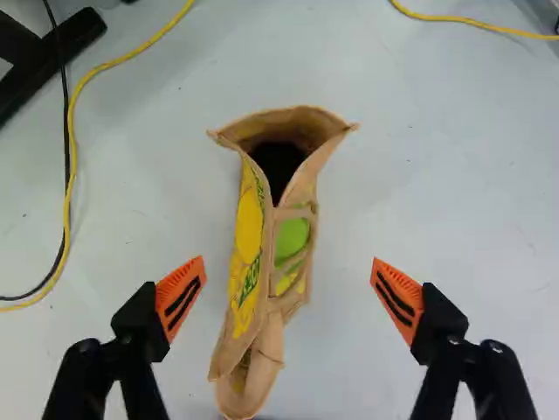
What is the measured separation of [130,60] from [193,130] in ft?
0.924

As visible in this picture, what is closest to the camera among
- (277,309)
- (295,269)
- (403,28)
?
(277,309)

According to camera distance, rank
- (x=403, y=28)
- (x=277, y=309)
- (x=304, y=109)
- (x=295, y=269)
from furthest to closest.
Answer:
(x=403, y=28) → (x=295, y=269) → (x=277, y=309) → (x=304, y=109)

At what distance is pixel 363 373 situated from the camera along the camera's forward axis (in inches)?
23.45

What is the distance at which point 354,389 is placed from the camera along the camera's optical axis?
59.6 centimetres

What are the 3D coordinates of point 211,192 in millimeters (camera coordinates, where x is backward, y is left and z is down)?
(-592, 215, -71)

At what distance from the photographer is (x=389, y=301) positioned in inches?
5.86

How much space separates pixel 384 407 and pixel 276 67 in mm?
1024

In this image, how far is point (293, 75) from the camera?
1.911ft

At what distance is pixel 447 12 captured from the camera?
1.873 ft

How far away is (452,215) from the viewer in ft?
1.914

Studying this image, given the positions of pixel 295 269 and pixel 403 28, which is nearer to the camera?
pixel 295 269

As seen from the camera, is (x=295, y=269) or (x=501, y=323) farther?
(x=501, y=323)

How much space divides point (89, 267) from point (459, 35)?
1266mm

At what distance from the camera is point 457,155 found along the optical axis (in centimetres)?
57.9

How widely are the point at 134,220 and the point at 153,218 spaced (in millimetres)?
55

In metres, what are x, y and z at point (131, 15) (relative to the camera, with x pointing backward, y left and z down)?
(-0.588, 0.460, -0.597)

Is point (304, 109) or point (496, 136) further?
point (496, 136)

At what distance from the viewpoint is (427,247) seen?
587 mm

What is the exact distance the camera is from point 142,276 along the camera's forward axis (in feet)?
1.960

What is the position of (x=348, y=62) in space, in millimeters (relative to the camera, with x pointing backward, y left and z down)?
(-579, -172, -434)

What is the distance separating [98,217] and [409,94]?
3.141ft

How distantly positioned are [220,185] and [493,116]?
79.9 cm
